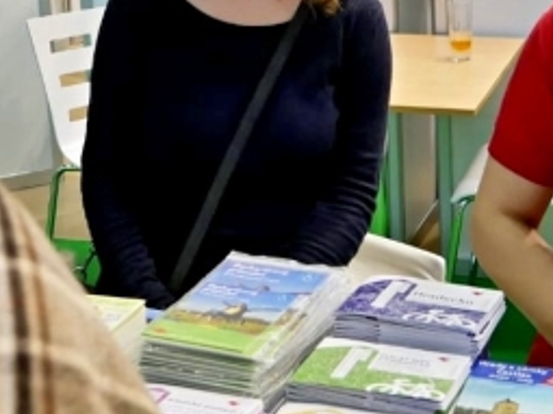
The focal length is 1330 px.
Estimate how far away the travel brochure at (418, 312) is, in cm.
155.7
